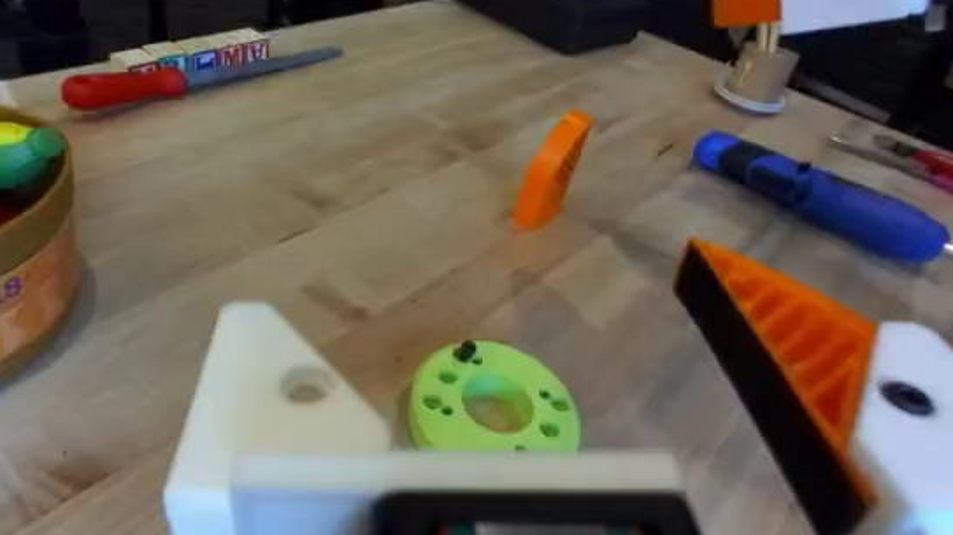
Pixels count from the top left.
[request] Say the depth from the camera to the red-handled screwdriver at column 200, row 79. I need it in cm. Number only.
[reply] 60.1
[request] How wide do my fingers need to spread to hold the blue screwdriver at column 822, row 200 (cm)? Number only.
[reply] 4.8
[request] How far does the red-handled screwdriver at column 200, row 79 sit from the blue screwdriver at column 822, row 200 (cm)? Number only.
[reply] 56.6
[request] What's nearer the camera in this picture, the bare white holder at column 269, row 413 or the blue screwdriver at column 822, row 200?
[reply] bare white holder
